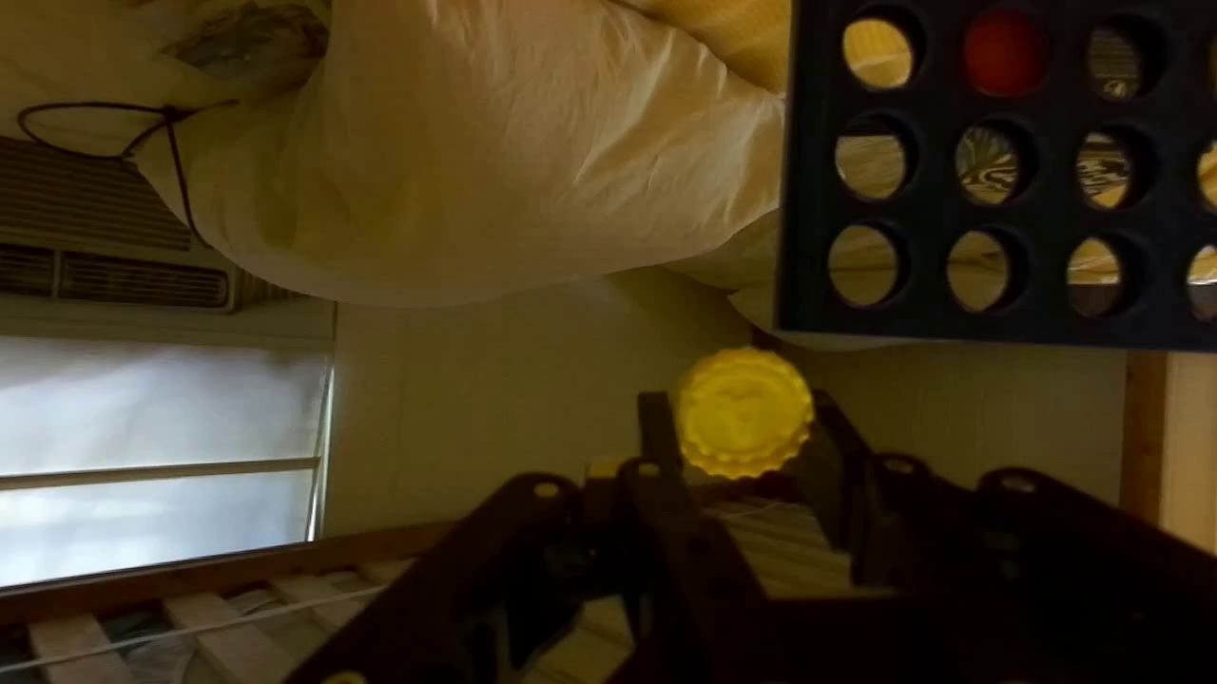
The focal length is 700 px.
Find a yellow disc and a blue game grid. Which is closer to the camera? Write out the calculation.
Yellow disc: at (743, 411), depth ≈ 15.3 cm
Blue game grid: at (1044, 218), depth ≈ 20.4 cm
Compare the depths: 15.3 < 20.4
Closer to the camera: yellow disc
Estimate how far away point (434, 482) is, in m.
1.391
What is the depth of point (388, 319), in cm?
131.8
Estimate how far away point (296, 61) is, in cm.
54.3
